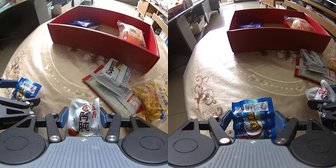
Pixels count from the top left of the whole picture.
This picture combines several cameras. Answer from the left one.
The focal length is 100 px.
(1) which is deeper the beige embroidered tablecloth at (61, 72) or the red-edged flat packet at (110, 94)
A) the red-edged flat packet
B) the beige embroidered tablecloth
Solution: B
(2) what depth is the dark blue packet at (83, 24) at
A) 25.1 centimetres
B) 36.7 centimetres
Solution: A
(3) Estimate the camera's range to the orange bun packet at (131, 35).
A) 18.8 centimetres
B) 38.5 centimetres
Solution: A
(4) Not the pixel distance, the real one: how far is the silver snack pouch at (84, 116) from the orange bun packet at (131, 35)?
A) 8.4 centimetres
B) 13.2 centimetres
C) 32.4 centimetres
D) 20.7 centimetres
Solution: D
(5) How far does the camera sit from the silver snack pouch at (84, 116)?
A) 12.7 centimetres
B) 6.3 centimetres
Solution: A
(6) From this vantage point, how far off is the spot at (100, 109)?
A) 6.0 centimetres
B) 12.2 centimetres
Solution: B
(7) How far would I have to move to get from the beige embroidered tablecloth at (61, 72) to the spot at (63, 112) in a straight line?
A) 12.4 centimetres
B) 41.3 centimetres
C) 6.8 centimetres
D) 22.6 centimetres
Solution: A
